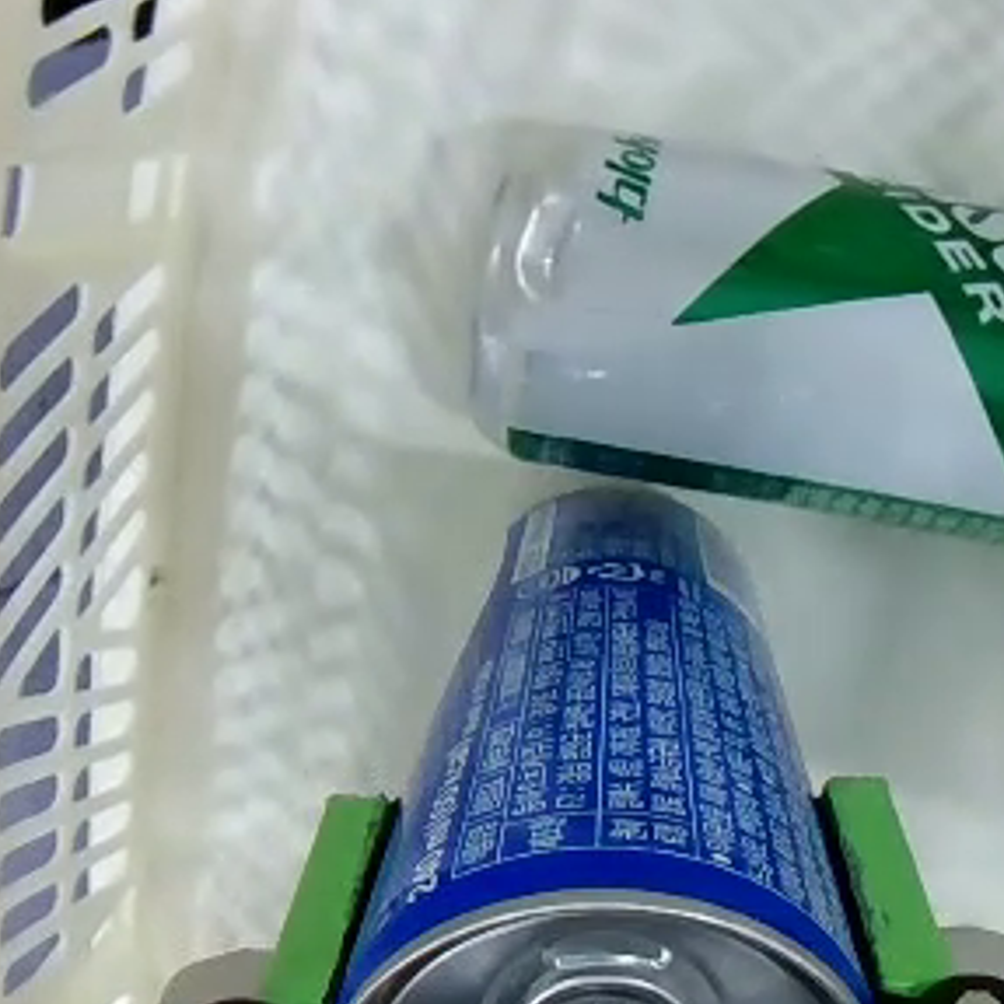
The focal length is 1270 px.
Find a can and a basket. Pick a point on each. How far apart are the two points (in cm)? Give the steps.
Can: pixel (704, 320), depth ≈ 17.2 cm
Basket: pixel (5, 512), depth ≈ 16.8 cm
Gap in the image plane ≈ 10.3 cm
Depth gap = 17.2 - 16.8 = 0.4 cm
Distance = sqrt(gap in the image plane^2 + depth gap^2) = sqrt(10.3^2 + 0.4^2) = 10.3 cm
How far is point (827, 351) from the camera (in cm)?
17.1
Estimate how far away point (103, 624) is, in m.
0.215
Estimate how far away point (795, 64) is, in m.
0.208
